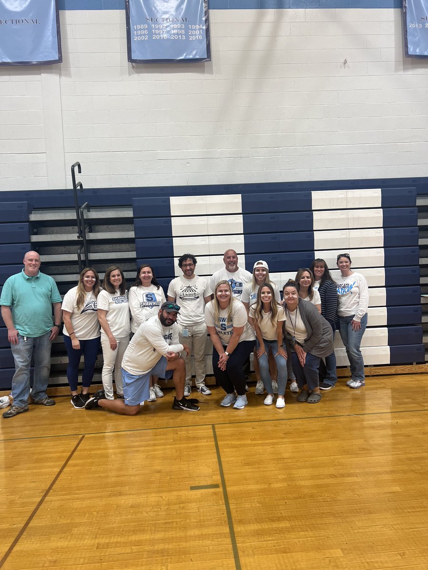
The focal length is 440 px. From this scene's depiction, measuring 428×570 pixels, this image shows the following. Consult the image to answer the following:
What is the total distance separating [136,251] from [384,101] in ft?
13.5

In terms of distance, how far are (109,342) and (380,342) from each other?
3.15 meters

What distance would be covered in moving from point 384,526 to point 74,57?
6316mm

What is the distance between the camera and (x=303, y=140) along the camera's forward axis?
6.18 meters

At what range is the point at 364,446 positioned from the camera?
3.17m

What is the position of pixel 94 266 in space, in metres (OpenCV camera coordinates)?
(-1.49, -0.23, 5.46)

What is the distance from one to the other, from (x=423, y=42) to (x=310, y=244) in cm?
352

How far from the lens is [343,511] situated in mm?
2354

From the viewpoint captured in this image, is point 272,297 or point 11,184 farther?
point 11,184

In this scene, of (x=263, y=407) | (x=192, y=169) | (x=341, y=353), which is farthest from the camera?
(x=192, y=169)

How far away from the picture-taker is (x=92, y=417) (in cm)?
414

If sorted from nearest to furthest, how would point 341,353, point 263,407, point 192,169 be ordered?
point 263,407 → point 341,353 → point 192,169

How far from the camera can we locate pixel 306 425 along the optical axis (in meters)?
3.62

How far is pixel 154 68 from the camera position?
599 centimetres

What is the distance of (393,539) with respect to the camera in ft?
6.89

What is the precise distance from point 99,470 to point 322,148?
5056 mm

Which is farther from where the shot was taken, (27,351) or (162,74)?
(162,74)

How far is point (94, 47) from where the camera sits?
594 cm

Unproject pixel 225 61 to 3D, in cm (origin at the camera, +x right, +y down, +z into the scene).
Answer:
(15, -310, 607)

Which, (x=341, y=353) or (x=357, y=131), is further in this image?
(x=357, y=131)

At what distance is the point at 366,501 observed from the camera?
8.00ft

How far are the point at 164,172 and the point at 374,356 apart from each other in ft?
12.0

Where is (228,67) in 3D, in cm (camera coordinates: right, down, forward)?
(19, -301, 607)
